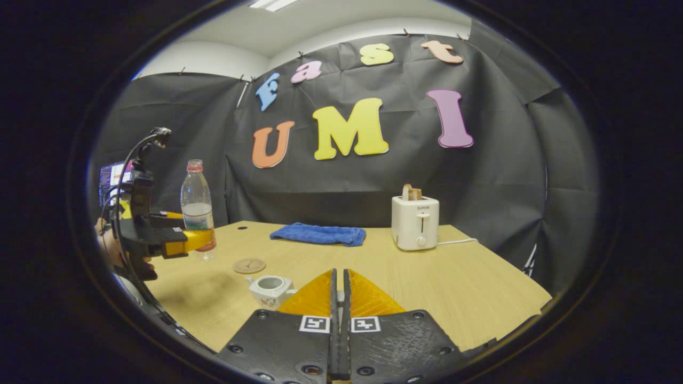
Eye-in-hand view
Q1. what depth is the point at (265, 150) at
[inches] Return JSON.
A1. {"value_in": 36.3}

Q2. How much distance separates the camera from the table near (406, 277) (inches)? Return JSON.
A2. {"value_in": 12.1}

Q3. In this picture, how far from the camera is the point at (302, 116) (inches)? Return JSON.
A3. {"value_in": 32.4}

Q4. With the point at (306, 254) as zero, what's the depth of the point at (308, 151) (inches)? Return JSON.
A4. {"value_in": 12.9}

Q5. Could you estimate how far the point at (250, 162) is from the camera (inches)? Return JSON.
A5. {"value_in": 38.0}

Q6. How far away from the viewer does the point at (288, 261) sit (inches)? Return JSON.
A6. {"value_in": 16.6}

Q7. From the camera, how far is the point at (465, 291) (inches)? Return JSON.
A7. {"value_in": 8.0}

